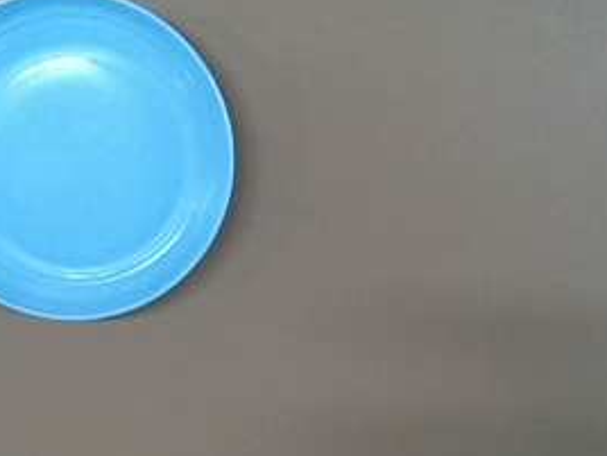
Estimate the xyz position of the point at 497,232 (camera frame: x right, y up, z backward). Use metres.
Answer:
(0.121, -0.003, -0.571)

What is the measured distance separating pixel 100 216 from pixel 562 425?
334 millimetres

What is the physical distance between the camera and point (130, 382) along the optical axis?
1.854ft

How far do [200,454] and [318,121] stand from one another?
0.232m

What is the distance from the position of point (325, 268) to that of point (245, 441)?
12.8 cm

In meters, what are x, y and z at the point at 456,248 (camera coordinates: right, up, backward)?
(0.096, -0.013, -0.570)

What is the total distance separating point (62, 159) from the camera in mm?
534

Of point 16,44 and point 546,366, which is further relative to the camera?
point 546,366

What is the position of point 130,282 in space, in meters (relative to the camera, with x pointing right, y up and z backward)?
(-0.110, -0.034, -0.545)

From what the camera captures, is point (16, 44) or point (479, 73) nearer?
point (16, 44)

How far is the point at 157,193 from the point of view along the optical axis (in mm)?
543

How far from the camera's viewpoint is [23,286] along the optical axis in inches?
21.21

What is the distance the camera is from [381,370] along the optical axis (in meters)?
0.579

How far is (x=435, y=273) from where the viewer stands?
57.2 centimetres

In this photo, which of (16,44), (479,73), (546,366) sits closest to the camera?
(16,44)

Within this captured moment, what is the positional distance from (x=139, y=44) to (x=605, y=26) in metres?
0.282

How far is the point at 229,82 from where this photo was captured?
1.774ft

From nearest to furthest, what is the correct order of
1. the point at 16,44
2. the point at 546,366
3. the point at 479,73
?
the point at 16,44
the point at 479,73
the point at 546,366

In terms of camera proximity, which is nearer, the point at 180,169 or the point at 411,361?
the point at 180,169

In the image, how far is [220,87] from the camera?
54.1 cm

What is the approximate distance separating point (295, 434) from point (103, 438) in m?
0.129

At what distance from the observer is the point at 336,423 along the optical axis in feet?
1.910
